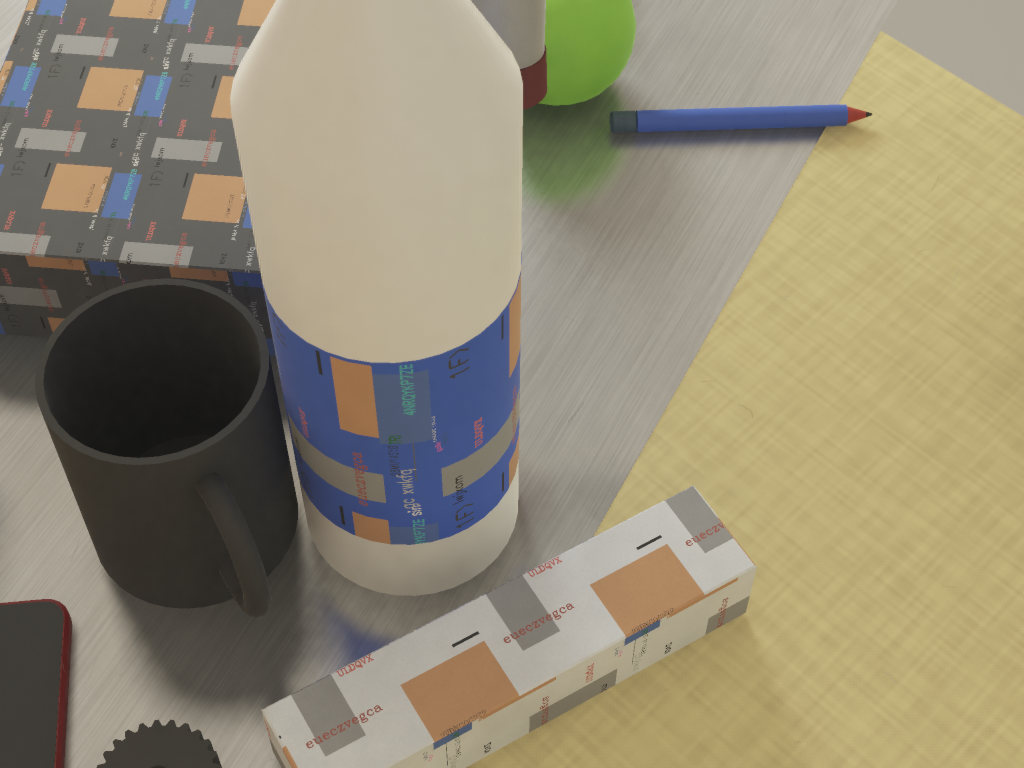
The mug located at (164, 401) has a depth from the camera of 67.6 centimetres.
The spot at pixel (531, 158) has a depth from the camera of 80.0 centimetres.
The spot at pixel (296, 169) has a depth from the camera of 47.2 centimetres.
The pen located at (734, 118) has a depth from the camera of 80.4 centimetres.
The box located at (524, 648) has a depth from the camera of 60.3 centimetres.
